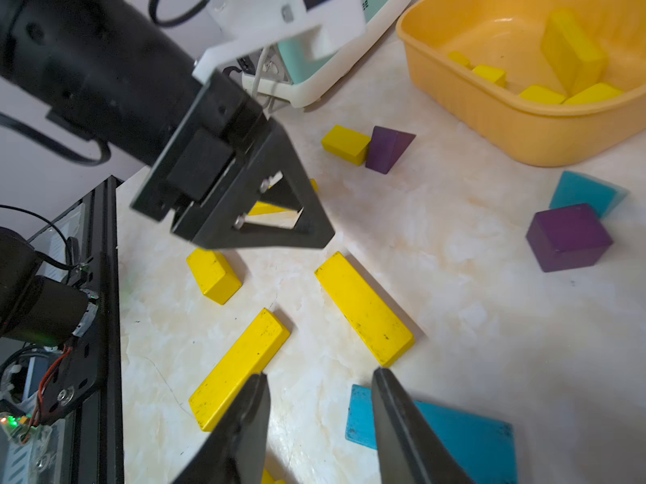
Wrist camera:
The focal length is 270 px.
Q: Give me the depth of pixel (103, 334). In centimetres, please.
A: 30.8
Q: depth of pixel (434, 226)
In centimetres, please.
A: 23.9
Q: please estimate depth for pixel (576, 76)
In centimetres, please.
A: 23.9
